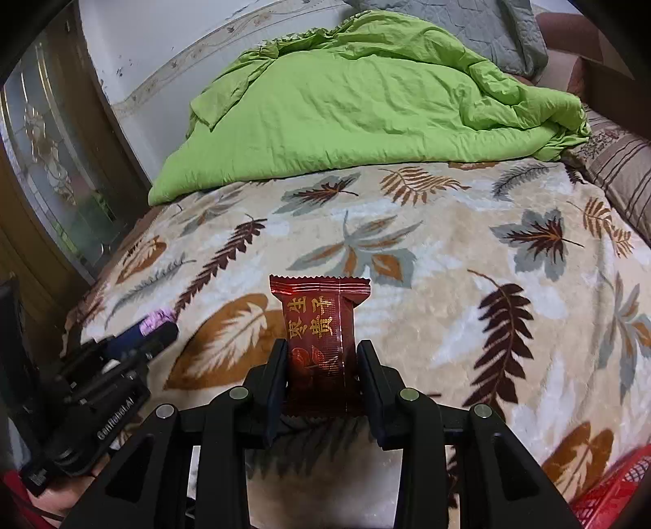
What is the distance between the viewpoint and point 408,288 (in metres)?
0.235

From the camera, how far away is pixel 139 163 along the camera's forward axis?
2.878 ft

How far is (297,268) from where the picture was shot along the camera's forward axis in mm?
304

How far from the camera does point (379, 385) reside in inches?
3.18

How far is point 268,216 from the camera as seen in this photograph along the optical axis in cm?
41.5

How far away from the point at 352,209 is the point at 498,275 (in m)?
0.223

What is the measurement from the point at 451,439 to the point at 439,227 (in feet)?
0.843

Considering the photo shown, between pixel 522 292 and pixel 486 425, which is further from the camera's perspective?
pixel 522 292

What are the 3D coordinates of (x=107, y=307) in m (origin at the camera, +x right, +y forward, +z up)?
(-0.443, 0.375, -0.054)

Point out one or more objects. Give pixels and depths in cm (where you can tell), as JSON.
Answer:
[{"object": "dark red snack wrapper", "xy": [321, 325], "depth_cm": 10.7}, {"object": "glass-panelled door", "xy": [53, 171]}, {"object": "purple ball", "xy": [156, 316], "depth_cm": 17.0}, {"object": "red mesh basket", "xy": [610, 496]}]

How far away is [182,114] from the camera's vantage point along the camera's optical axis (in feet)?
2.588

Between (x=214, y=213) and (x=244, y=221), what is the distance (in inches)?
4.47

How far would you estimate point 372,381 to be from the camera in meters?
0.084

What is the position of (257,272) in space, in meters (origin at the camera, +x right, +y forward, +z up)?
(-0.083, 0.320, 0.012)

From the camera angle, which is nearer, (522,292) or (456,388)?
(456,388)

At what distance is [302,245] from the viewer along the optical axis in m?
0.334

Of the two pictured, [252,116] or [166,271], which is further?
[252,116]

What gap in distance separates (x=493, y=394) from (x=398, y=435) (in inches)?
5.40
